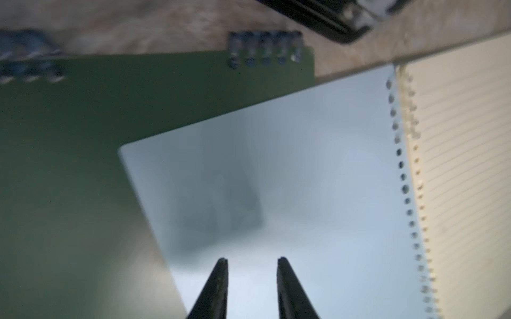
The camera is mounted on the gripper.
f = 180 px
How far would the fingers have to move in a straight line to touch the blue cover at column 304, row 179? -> 5.7 centimeters
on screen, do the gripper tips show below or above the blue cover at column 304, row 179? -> below
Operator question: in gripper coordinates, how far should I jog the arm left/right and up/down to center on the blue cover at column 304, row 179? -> 3.4 centimeters to the right; 2.4 centimeters up
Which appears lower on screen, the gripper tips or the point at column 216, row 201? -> the gripper tips
